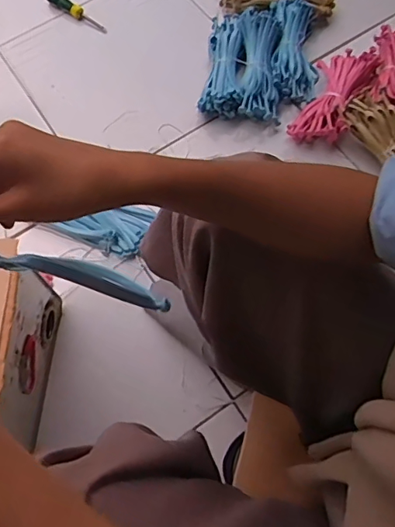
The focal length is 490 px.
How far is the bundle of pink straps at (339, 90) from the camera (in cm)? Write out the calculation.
Edge pixels: (350, 50), (304, 143)
Real span: about 18.3 cm
Span in the image = sqrt((350 - 304)^2 + (143 - 50)^2) = 104 px
Distance from the camera = focal length * real span / span in the image = 490 * 18.3 / 104 = 86.2 cm
